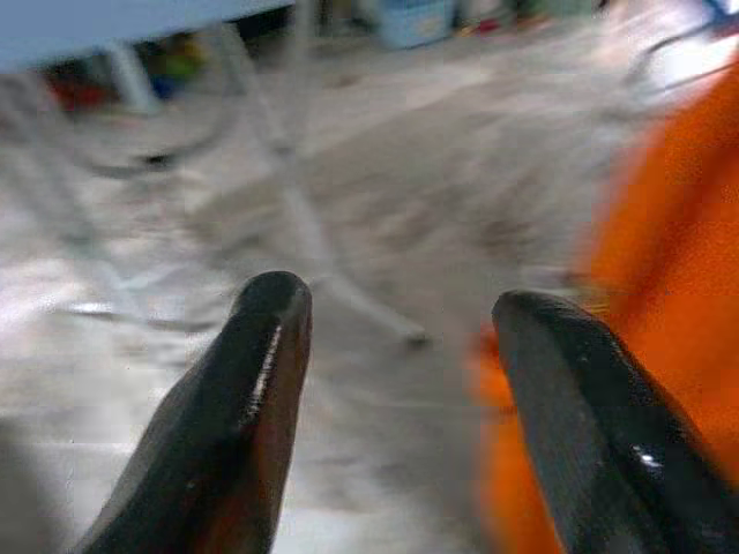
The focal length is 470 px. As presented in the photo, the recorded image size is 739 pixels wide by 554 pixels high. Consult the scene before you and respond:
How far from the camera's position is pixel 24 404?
2.877 ft

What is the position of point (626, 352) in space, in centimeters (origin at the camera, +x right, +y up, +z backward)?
(3.9, -1.2, -7.1)

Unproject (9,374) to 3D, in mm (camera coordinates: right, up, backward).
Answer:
(-724, -193, -923)

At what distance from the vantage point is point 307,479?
2.589 ft

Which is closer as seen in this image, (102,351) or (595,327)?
(595,327)

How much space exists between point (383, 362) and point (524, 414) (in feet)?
2.75

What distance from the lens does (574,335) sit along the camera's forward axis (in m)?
0.07

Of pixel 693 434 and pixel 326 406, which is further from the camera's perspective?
pixel 326 406

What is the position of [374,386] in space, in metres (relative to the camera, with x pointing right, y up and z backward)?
(0.001, -0.206, -0.884)

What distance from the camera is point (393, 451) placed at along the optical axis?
81.3cm

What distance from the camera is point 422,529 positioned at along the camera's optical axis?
2.470ft

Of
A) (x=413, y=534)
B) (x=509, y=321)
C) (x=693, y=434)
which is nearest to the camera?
(x=693, y=434)

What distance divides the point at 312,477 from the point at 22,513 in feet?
1.58

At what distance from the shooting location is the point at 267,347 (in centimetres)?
6.8

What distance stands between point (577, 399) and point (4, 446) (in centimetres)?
106.7

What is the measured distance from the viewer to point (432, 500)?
774 mm

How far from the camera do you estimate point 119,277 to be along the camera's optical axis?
1108 millimetres

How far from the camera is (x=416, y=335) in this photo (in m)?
0.95

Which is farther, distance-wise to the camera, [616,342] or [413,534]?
[413,534]

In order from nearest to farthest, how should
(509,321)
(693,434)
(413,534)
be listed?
(693,434), (509,321), (413,534)

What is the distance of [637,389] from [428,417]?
82.0 cm

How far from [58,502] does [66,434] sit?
11.4cm

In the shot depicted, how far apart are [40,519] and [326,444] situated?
0.48 meters
